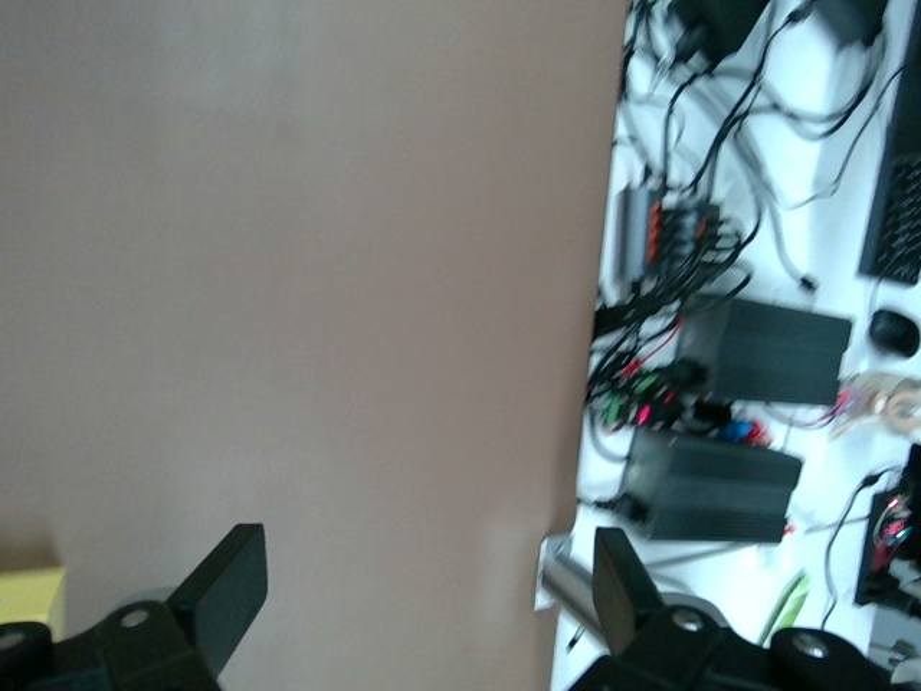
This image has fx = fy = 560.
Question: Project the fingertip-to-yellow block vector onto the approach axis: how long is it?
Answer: 0.210 metres

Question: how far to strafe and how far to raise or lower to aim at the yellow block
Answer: Left 0.292 metres; down 0.125 metres

